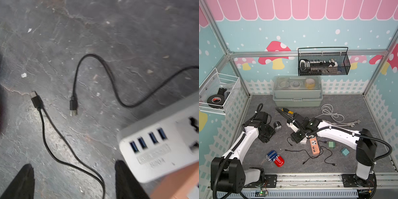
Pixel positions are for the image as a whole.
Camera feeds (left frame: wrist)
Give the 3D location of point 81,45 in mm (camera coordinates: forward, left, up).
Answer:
(208, 25, 66)

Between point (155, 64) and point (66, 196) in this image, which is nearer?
point (155, 64)

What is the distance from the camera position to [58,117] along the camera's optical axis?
0.716 feet

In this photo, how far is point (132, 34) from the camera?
20.5 cm

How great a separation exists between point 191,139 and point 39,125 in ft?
0.584

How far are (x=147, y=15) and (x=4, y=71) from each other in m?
0.203

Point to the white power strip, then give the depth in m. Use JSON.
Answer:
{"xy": [196, 126], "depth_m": 0.183}

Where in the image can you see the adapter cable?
(74, 104)

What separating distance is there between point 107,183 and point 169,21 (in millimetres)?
202

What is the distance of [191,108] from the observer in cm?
18.1

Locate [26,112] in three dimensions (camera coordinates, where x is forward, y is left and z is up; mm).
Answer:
(219, 105, -17)

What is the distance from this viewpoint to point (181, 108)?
7.39 inches

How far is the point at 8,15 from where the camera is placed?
8.10 inches

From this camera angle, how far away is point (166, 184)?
210mm

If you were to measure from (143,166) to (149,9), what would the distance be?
16.9 cm

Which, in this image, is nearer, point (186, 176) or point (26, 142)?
point (186, 176)

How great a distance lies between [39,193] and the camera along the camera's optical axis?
0.230m

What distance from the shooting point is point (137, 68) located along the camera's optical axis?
0.209 metres
